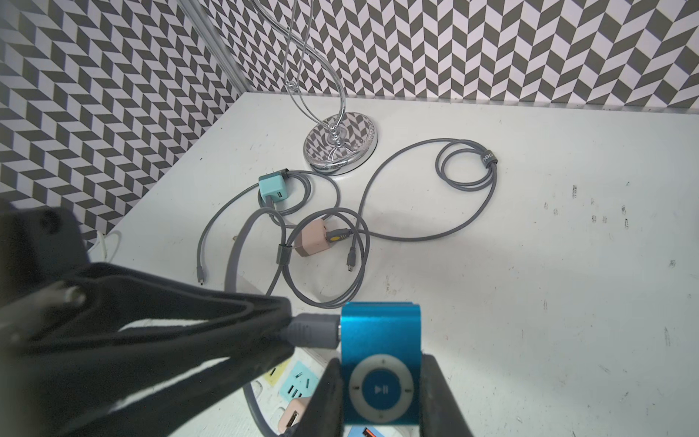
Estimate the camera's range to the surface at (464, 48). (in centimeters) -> Estimated at 40.1 cm.
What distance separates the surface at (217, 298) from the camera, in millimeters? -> Roughly 104 mm.
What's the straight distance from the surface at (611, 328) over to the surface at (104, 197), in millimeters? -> Looks like 886 mm.
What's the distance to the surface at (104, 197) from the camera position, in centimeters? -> 57.8 cm, roughly.
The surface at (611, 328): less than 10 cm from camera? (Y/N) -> N
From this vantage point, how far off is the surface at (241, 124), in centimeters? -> It's roughly 63.6 cm from the lens.
